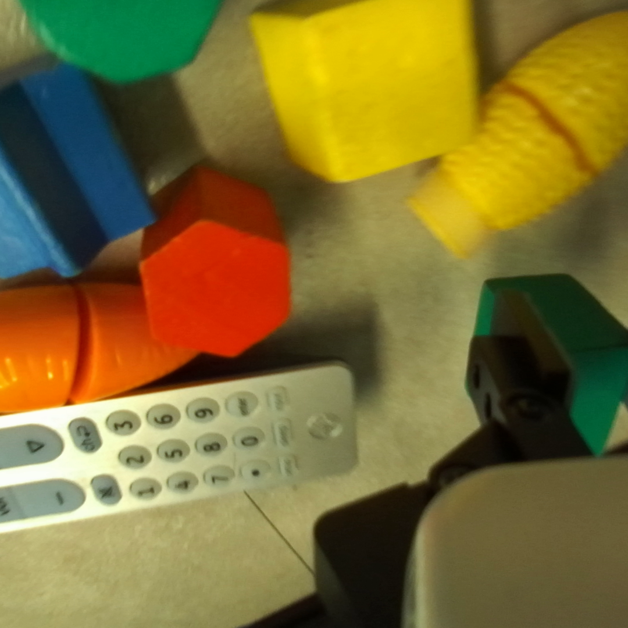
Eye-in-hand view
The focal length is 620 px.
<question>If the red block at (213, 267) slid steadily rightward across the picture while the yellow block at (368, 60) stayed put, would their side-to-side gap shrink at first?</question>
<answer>yes</answer>
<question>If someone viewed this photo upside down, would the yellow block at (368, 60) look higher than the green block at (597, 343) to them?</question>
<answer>no</answer>
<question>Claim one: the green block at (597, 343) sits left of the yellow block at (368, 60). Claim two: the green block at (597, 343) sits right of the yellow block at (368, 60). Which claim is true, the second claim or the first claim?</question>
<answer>the second claim</answer>
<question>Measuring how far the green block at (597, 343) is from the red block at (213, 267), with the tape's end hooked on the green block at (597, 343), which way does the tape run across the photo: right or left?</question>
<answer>left</answer>
